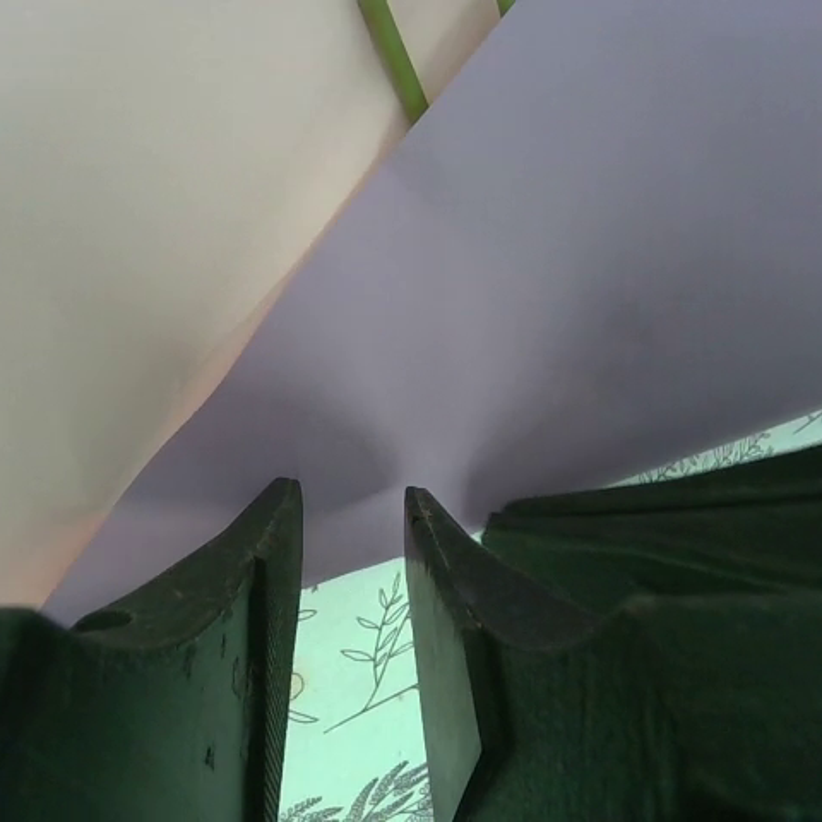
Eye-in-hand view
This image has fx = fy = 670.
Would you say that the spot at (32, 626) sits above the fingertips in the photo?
No.
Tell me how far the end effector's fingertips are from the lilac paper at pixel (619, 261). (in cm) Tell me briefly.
Measured at the fingertips, my distance to the lilac paper at pixel (619, 261) is 9.5 centimetres.
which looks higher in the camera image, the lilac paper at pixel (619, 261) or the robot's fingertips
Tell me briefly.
In the camera image, the lilac paper at pixel (619, 261) appears higher than the robot's fingertips.
